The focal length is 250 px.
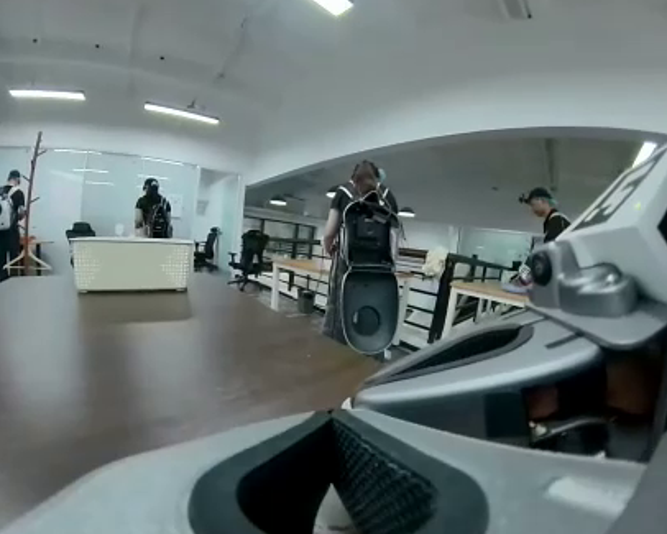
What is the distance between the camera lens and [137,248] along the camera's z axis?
583 millimetres

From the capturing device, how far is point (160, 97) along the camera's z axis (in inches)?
133.54

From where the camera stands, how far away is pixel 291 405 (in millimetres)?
237

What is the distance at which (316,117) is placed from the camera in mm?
3481

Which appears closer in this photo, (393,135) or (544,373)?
(544,373)

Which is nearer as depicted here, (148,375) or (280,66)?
(148,375)

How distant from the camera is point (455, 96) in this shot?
201.1cm

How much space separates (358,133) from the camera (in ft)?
9.56

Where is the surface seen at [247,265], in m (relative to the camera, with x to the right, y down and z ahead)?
(-1.499, -0.041, 4.191)

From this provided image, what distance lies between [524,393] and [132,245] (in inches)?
31.73

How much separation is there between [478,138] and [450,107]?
0.41 meters

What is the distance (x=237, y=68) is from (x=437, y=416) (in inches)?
189.33

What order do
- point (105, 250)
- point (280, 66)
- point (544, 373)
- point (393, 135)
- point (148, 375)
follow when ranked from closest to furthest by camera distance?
1. point (544, 373)
2. point (148, 375)
3. point (105, 250)
4. point (393, 135)
5. point (280, 66)

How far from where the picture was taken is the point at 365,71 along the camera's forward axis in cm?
276.2

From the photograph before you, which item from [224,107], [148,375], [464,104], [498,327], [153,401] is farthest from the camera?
[224,107]

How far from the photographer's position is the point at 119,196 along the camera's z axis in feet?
11.48

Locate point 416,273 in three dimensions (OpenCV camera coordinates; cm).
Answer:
(82.2, 5.9, 238.9)

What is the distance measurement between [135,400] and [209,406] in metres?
0.08

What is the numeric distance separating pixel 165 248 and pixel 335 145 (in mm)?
3073

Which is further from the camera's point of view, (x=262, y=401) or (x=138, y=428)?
(x=262, y=401)

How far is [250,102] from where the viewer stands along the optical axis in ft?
14.04

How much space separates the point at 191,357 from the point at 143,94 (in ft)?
17.86

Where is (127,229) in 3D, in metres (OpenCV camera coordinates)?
(-3.600, -0.728, 3.628)
